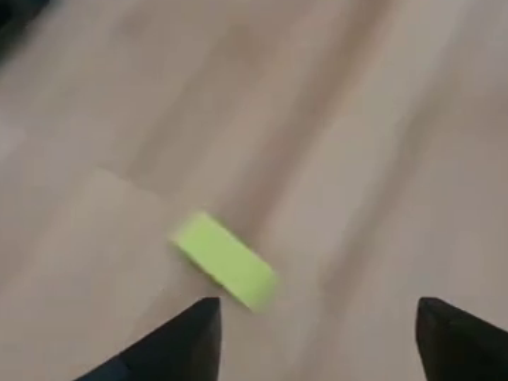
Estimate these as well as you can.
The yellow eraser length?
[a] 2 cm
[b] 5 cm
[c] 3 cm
b

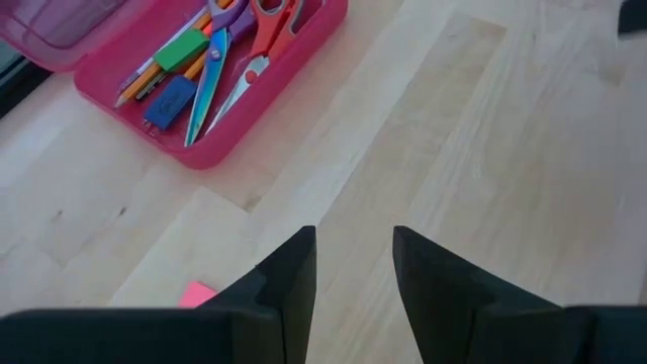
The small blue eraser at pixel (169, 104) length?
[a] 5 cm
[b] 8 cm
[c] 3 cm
a

